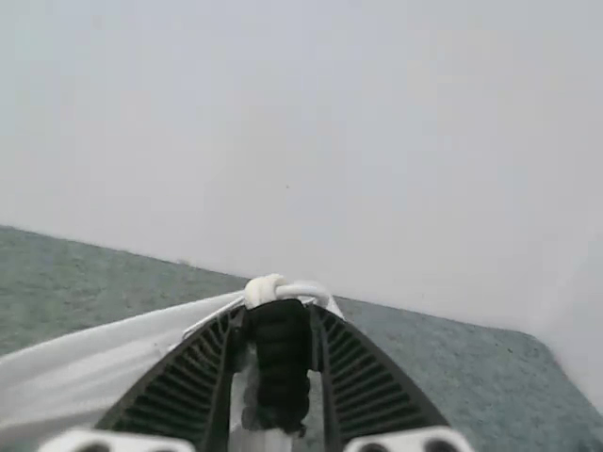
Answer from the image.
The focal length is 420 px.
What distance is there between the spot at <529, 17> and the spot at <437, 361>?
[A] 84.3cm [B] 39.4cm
B
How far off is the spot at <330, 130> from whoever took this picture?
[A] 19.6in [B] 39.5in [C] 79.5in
A
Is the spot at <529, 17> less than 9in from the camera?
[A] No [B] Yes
A
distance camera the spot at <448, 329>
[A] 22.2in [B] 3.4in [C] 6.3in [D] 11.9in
A
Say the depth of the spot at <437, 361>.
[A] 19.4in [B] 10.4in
A
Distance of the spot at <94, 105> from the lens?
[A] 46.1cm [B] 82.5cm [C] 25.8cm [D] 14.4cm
A
